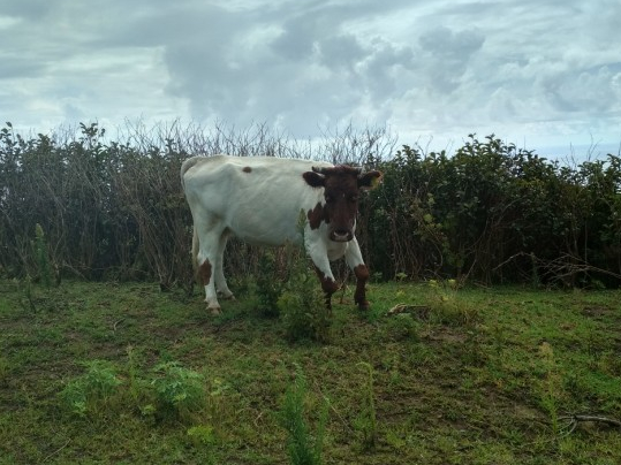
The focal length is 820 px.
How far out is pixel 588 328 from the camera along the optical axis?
29.3ft

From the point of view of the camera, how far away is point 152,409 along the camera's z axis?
6.79 meters

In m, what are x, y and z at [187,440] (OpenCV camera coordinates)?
(-0.96, 1.61, 6.40)

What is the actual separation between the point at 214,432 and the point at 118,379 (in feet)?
4.55

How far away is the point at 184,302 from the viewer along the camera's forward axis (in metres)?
10.6

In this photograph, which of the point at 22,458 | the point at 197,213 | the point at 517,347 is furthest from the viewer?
the point at 197,213

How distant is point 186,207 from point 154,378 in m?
5.70

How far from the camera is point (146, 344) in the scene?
28.5ft

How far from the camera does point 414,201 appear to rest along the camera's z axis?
11.9 metres

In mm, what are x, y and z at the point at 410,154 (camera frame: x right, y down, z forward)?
(1571, -1219, 12911)

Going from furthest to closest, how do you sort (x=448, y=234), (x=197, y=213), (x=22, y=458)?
1. (x=448, y=234)
2. (x=197, y=213)
3. (x=22, y=458)

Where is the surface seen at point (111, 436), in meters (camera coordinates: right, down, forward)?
(-1.59, 1.63, 6.58)

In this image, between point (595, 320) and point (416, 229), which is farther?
point (416, 229)

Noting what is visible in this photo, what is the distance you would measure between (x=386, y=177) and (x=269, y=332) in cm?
474

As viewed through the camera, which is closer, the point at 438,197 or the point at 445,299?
the point at 445,299

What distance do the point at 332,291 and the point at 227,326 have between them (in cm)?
124

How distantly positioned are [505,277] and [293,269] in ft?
17.1

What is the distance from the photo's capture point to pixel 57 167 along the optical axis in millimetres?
14578

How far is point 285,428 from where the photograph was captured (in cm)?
622

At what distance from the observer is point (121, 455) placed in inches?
248

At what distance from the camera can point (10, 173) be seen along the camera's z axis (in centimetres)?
1462

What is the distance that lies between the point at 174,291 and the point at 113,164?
372 cm
